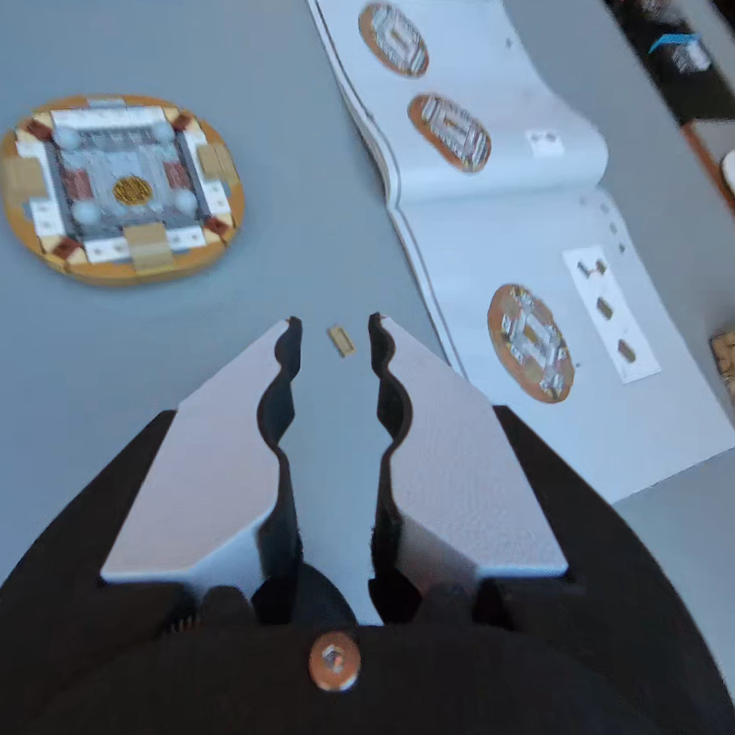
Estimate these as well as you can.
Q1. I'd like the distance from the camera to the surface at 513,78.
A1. 338 mm

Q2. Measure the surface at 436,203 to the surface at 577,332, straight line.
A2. 117 mm

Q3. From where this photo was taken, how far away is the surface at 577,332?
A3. 274 mm

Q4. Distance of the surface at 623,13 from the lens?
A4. 435 mm

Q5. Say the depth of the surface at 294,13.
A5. 286 mm

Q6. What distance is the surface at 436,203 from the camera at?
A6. 270 mm

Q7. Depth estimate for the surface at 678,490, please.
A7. 260 mm

